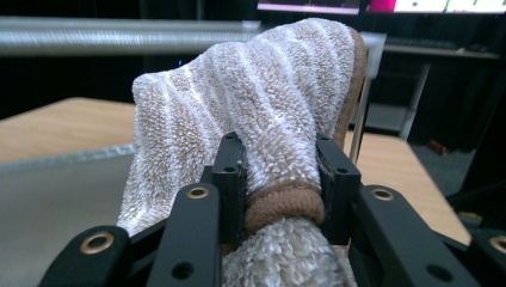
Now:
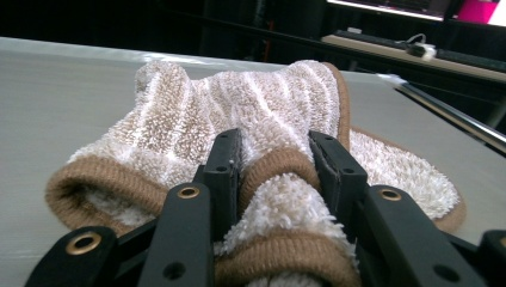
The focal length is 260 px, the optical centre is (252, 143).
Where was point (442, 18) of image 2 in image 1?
[358, 10]
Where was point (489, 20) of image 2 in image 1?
[395, 7]
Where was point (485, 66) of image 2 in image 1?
[397, 43]
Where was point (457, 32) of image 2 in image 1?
[375, 21]
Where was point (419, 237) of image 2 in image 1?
on the gripper
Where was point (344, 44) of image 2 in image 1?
hidden
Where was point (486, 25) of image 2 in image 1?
[393, 12]
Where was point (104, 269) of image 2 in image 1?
on the gripper
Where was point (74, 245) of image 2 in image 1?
on the gripper
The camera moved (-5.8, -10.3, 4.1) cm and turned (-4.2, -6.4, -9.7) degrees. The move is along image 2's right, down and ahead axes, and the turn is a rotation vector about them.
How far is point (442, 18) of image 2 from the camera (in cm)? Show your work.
In image 1: (358, 10)
Lens distortion: small
With the camera's turn undone = (358, 10) rotated by (4.2, 6.4, 9.7) degrees = (424, 1)
Disparity in x = 424 - 442 = -18 px
Pixels from centre = 424 - 252 = 172 px
Depth = (focal length · move right - pixels from centre · move ahead) / disparity = (260 · (-5.8) - 172 · 4.1) / (-18) = (-1508 - 705.2) / (-18) = -2213.2 / (-18) = 123.0 cm
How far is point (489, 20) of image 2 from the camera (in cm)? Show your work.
In image 1: (395, 7)
Lens distortion: small
With the camera's turn undone = (395, 7) rotated by (4.2, 6.4, 9.7) degrees = (468, 2)
Disparity in x = 468 - 489 = -21 px
Pixels from centre = 468 - 252 = 216 px
Depth = (focal length · move right - pixels from centre · move ahead) / disparity = (260 · (-5.8) - 216 · 4.1) / (-21) = (-1508 - 885.6) / (-21) = -2393.6 / (-21) = 114.0 cm
